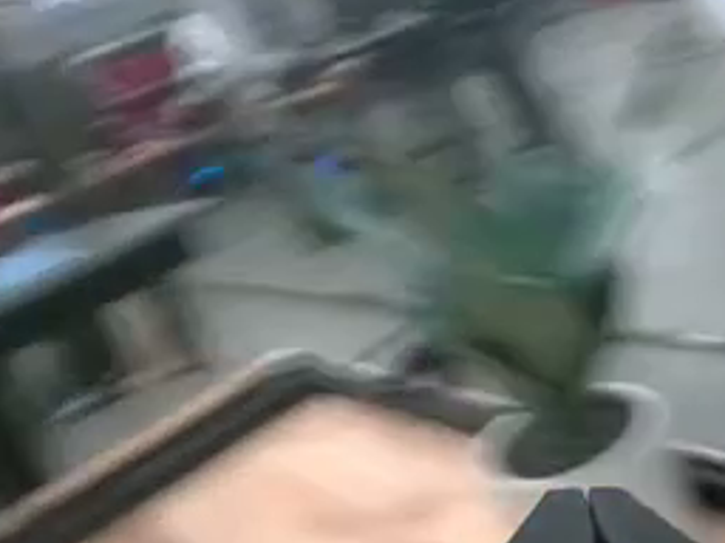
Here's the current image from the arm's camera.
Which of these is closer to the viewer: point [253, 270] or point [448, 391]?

I'd say point [448, 391].

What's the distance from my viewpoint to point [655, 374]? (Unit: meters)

2.42 m, roughly.

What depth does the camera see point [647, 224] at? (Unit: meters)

About 3.57 m from the camera.

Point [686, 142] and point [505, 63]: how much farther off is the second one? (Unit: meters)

Something like 1.00 m.

